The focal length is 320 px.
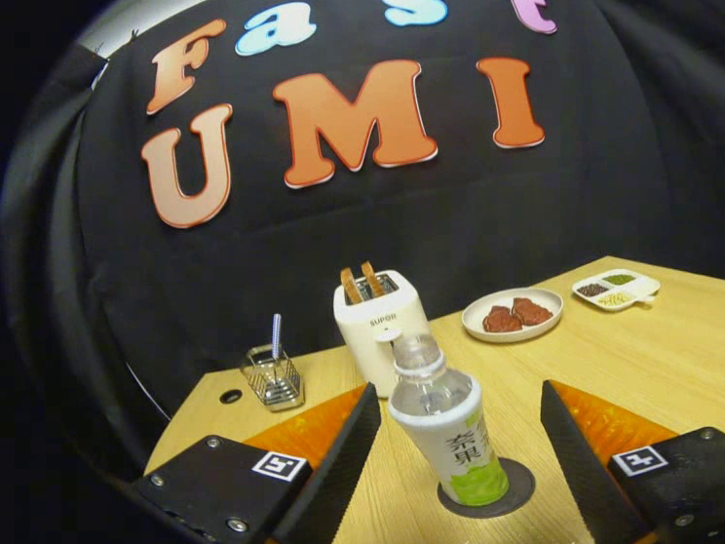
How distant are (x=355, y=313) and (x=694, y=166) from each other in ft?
3.830

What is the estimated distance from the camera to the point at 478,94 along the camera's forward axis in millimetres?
643

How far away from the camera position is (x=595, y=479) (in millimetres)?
55

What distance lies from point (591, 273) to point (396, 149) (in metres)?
0.575

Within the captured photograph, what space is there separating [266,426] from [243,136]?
2.172 ft

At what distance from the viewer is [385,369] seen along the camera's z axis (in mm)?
419

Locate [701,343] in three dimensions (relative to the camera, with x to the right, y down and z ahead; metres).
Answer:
(0.447, 0.131, 0.240)

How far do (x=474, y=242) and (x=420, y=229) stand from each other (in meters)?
0.134

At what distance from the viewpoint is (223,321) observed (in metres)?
0.729

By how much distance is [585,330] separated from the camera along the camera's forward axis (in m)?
0.410

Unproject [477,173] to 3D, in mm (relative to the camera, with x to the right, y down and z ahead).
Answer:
(260, -268, 679)

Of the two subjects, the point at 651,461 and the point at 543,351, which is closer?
the point at 651,461

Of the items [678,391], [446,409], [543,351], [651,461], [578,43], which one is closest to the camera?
[651,461]

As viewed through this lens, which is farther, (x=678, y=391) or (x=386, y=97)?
(x=386, y=97)

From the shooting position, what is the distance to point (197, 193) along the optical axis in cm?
67.4

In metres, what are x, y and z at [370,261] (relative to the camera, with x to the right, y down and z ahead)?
(0.017, -0.025, 0.703)

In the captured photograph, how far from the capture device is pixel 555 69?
63.3 centimetres

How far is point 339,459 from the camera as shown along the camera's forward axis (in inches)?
3.77

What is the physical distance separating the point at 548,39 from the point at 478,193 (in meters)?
0.686

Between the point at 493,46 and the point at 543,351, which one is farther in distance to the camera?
the point at 493,46

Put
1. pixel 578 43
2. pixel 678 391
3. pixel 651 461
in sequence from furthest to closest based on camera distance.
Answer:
1. pixel 578 43
2. pixel 678 391
3. pixel 651 461

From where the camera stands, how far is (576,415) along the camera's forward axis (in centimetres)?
9.1

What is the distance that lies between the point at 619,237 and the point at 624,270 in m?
0.319
